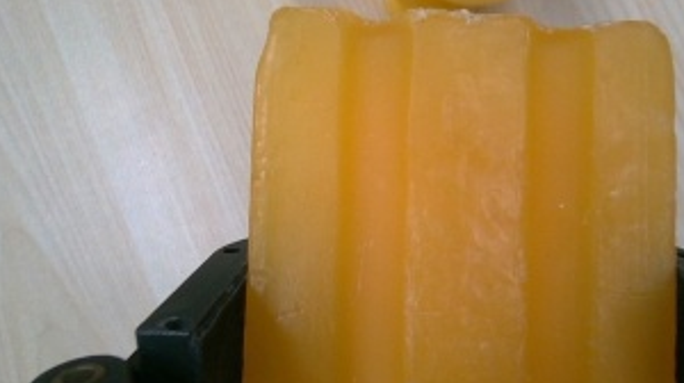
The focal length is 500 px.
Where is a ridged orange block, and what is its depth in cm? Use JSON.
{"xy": [459, 347], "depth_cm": 7.2}
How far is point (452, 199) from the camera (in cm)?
7.3
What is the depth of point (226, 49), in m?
0.183
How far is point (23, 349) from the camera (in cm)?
16.8
